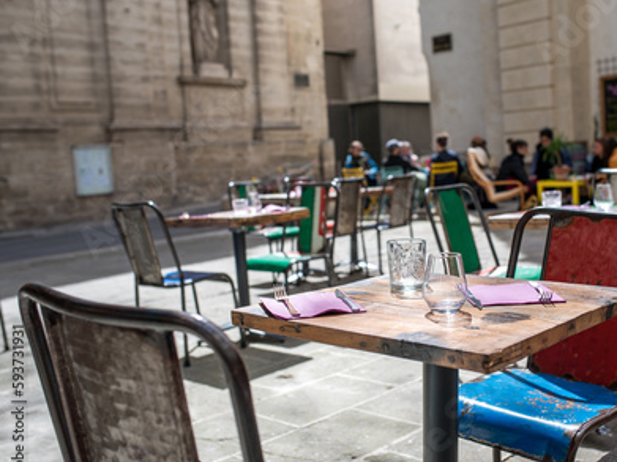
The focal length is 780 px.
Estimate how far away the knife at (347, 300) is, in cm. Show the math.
Opposite edges: (335, 289), (359, 312)
True size across the line of sight ≈ 8.8 cm
Apparent size = √((359 − 335)² + (312 − 289)²) = 33 px
Depth = focal length × true size / apparent size = 780 × 8.8 / 33 = 208.0 cm
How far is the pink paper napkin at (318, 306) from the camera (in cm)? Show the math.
Opposite edges: (263, 310), (354, 301)
True size across the line of sight ≈ 23.3 cm
Apparent size = √((354 − 263)² + (310 − 301)²) = 91 px
Depth = focal length × true size / apparent size = 780 × 23.3 / 91 = 199.7 cm
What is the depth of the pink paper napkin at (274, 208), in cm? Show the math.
Opposite edges: (261, 209), (286, 207)
True size across the line of sight ≈ 17.9 cm
Apparent size = √((286 − 261)² + (209 − 207)²) = 25 px
Depth = focal length × true size / apparent size = 780 × 17.9 / 25 = 558.5 cm
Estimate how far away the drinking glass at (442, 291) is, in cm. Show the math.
Opposite edges: (446, 252), (443, 322)
True size across the line of sight ≈ 17.4 cm
Apparent size = √((446 − 443)² + (322 − 252)²) = 70 px
Depth = focal length × true size / apparent size = 780 × 17.4 / 70 = 193.9 cm
